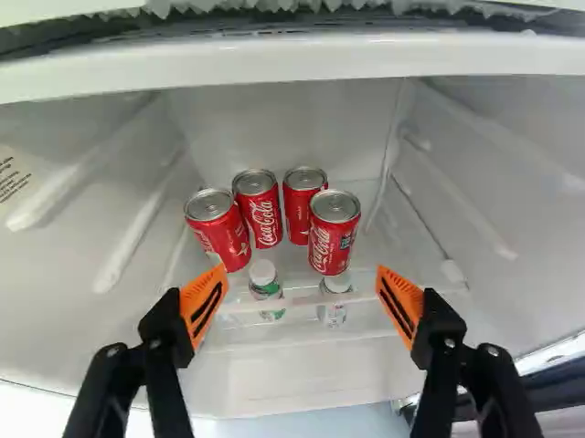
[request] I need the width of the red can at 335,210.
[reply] 49 mm
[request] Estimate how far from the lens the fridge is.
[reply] The camera is 297 mm from the fridge.
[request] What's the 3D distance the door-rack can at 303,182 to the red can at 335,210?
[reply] Straight line: 61 mm.
